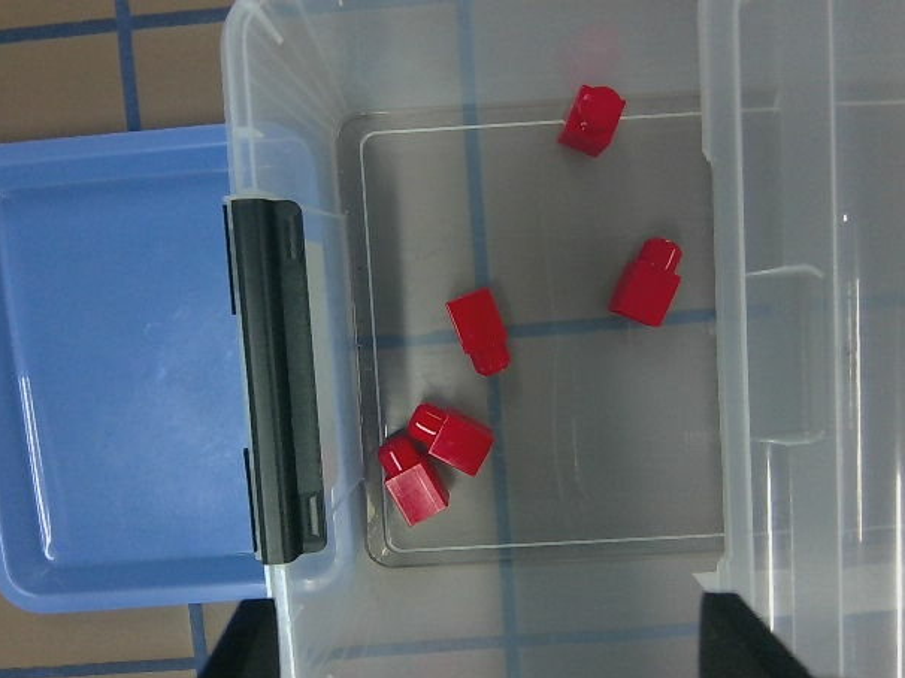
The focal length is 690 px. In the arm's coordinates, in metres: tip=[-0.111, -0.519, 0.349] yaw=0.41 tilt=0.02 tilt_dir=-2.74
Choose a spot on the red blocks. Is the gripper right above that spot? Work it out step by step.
Red blocks: pixel (456, 439)
Going straight down, the gripper lands at: (460, 391)
Error right in the image ~ -0.003 m
Error up in the image ~ -0.029 m
Image right, in the arm's axes = (cos(yaw), sin(yaw)) = (cos(0.41), sin(0.41)) = (0.917, 0.399)
Image up, in the arm's axes = (-sin(yaw), cos(yaw)) = (-0.399, 0.917)
Move = error right * image right + error up * image up = -0.003 * (0.917, 0.399) + (-0.029) * (-0.399, 0.917) = (0.009, -0.028) m
Goal = tip + move = (-0.111, -0.519) + (0.009, -0.028) = (-0.102, -0.547) m
Length of the move = sqrt(0.009**2 + (-0.028)**2) = 0.029 m
Lined up (within 0.02 m)? 0.029 >= 0.02, so no
